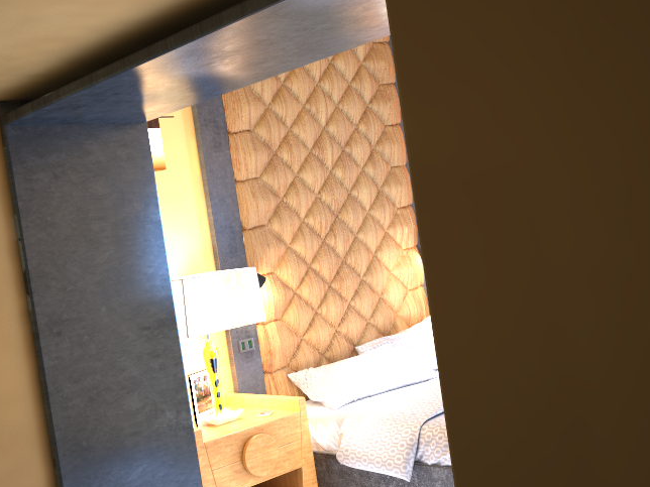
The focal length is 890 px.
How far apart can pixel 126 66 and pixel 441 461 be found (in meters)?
2.60

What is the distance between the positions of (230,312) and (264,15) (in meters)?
2.66

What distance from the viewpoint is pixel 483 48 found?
1007 mm

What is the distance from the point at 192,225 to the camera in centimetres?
527

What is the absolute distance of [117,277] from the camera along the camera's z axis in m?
3.55

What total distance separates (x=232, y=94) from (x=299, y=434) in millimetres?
2067

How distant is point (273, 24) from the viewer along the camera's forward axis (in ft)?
7.61

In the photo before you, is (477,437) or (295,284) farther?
(295,284)

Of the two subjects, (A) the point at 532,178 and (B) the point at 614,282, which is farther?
(A) the point at 532,178

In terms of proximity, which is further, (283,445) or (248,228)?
(248,228)

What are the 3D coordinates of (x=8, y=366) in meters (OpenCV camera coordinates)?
(-1.14, 0.44, 3.28)

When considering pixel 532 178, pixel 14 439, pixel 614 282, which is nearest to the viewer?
pixel 614 282

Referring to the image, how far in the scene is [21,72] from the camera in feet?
9.48

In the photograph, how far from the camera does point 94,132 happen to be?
11.6 feet

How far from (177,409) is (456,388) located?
2.73 metres

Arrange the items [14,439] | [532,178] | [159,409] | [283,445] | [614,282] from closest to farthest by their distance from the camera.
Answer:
[614,282] → [532,178] → [14,439] → [159,409] → [283,445]

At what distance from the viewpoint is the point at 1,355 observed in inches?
129

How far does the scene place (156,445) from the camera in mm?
3593

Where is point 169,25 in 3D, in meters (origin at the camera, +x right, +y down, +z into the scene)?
(-0.44, -0.61, 2.55)

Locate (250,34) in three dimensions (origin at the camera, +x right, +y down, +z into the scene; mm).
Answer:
(-196, -554, 2398)

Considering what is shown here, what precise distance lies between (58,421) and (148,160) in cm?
109

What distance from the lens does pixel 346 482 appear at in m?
4.87

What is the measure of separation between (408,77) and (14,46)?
1790 millimetres
